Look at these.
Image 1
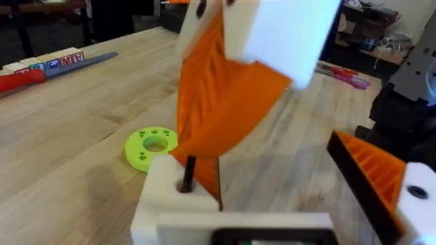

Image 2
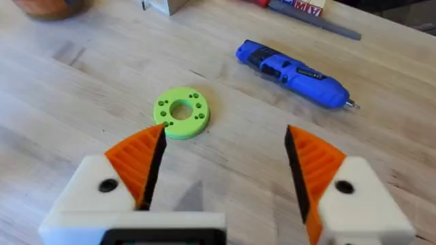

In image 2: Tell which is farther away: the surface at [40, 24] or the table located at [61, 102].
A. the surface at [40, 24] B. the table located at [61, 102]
A

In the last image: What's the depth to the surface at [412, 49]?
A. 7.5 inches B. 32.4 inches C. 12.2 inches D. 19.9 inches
D

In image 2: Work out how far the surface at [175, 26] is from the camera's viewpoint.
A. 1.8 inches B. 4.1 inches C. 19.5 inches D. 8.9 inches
C

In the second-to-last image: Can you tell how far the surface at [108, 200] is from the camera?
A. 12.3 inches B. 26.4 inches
A

